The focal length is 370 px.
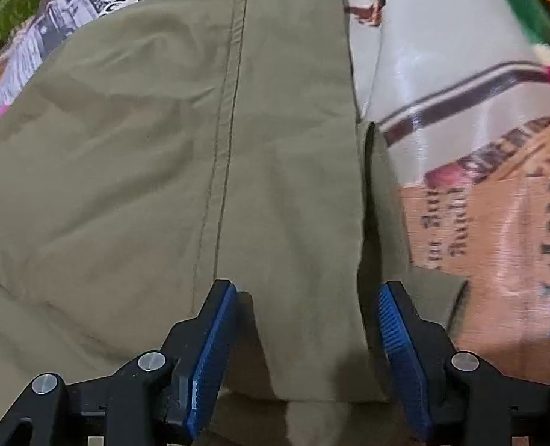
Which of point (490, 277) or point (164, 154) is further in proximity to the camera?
point (164, 154)

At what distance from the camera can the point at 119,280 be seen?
144mm

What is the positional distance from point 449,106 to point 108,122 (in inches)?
6.66

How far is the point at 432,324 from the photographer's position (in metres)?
0.088

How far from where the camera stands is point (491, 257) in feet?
0.396

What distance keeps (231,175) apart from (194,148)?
26 mm

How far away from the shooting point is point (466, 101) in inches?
5.40

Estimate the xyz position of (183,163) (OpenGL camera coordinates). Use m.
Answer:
(-0.041, 0.026, -0.162)

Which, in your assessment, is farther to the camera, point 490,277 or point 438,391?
point 490,277

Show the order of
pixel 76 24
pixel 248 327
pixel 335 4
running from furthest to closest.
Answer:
pixel 76 24, pixel 335 4, pixel 248 327

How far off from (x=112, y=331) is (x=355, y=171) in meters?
0.116

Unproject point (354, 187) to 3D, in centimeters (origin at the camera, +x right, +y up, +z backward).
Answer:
(3.0, 1.3, -13.5)

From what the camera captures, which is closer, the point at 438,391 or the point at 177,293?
the point at 438,391

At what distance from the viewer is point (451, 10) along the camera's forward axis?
145mm

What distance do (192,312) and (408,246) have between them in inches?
3.33

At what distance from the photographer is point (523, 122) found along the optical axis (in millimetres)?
123

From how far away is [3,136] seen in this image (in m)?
0.198

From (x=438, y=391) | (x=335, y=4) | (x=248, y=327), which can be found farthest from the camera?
(x=335, y=4)

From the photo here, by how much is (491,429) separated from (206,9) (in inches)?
9.41

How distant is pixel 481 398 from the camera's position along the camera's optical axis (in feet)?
0.199

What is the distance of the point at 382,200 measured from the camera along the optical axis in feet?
0.458

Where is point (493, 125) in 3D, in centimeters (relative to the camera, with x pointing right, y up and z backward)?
(8.9, 4.0, -13.0)

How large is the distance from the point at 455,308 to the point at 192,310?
0.312ft
